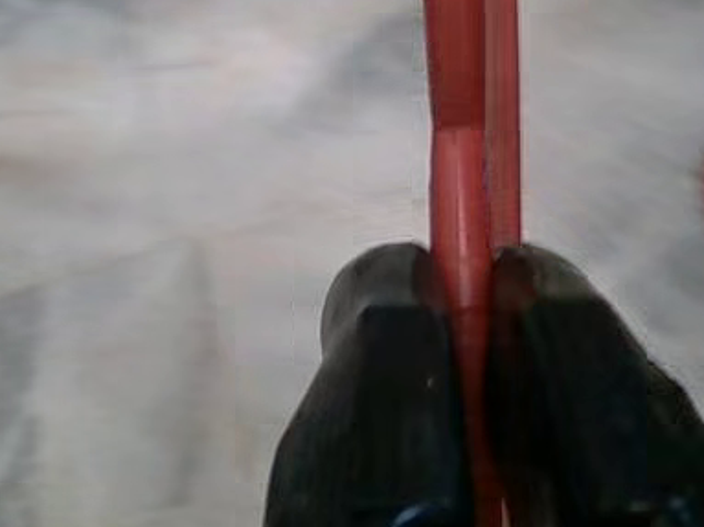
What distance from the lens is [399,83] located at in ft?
2.189

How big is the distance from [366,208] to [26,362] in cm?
32.5

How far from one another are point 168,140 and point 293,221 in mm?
151

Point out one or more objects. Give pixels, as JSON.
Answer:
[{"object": "red plastic hanger", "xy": [456, 35]}]

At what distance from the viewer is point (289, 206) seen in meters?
0.651

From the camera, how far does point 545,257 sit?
3.23 inches

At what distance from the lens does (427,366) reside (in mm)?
68

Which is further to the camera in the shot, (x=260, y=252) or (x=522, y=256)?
(x=260, y=252)

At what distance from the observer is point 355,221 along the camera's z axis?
64.1 centimetres

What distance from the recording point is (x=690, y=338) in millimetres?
602

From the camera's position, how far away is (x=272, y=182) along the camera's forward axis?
659 millimetres

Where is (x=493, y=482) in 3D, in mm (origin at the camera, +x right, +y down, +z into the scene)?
(14, 22, 75)

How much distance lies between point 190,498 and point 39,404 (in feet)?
0.509

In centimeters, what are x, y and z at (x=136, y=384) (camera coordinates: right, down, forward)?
(-18.1, 10.1, 63.0)

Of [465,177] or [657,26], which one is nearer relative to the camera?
[465,177]

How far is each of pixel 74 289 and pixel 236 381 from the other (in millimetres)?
173

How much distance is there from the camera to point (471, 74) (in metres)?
0.089

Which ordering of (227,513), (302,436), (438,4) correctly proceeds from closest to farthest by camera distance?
(302,436), (438,4), (227,513)
